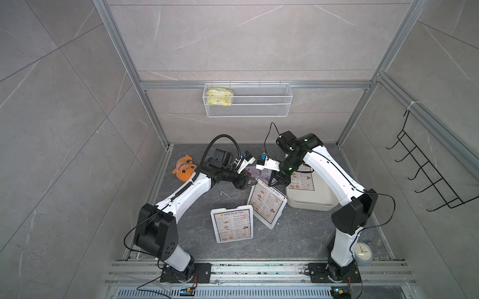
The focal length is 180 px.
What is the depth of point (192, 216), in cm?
91.8
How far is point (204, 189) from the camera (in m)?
0.57
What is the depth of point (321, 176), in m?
0.55
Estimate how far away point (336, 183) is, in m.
0.50
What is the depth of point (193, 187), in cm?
54.2
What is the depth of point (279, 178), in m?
0.66
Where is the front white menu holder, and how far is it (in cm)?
(232, 224), 76.8 cm
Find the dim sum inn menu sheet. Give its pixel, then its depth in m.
(235, 225), 0.769 m
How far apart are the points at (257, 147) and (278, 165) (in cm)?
51.7
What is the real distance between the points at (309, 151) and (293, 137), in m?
0.12
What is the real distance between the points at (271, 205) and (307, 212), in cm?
24.7
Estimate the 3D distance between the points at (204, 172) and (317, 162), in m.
0.36
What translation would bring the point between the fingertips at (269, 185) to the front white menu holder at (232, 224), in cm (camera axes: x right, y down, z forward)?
-15.3, 16.6, 0.6
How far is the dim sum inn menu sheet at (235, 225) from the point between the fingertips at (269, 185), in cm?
21.9
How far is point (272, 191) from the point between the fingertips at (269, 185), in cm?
3.0
